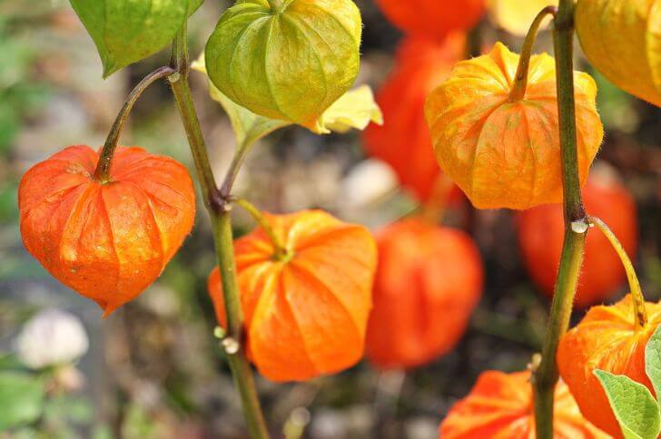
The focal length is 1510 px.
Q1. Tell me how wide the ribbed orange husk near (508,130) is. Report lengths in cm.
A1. Close to 5 cm.

